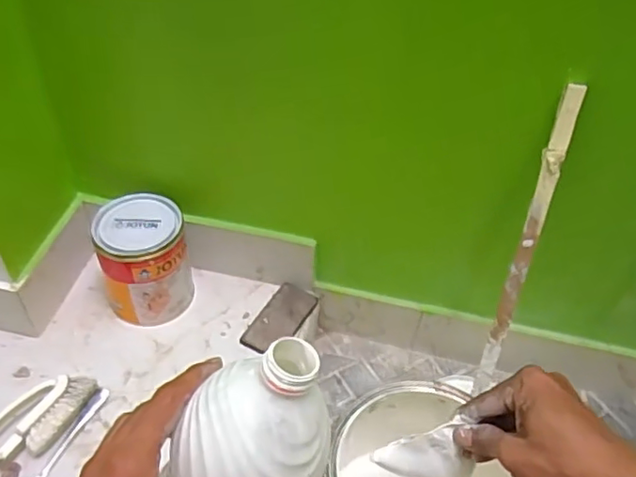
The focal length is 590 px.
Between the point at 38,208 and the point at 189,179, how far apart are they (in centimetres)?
18.9

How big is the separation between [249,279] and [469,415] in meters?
0.426

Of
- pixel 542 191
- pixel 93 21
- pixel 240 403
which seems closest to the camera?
pixel 240 403

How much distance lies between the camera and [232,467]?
314 mm

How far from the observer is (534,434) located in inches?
15.80

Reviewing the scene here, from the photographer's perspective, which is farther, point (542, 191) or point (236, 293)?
point (236, 293)

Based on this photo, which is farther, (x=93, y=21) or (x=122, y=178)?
(x=122, y=178)

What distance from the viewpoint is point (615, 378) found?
810 mm

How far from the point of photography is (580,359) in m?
0.814

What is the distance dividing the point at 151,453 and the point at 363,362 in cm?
54.5

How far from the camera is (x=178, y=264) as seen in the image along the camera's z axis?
73.6 centimetres

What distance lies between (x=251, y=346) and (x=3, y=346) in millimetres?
308

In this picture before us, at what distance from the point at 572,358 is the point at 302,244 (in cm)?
40.5

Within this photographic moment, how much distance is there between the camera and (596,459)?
1.224ft

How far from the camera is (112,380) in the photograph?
0.713 metres

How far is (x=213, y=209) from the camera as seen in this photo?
2.677ft

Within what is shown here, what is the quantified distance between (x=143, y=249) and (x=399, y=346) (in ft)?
1.311

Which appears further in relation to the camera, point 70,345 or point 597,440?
point 70,345

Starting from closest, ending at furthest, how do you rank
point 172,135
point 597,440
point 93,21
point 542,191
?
point 597,440 → point 542,191 → point 93,21 → point 172,135

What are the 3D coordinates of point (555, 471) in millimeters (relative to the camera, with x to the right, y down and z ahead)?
(155, 153, 387)

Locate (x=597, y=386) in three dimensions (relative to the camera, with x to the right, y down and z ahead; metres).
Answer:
(0.388, 0.206, 0.822)

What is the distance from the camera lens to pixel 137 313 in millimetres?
748

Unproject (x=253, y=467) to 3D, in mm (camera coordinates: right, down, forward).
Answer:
(-34, 121, 313)
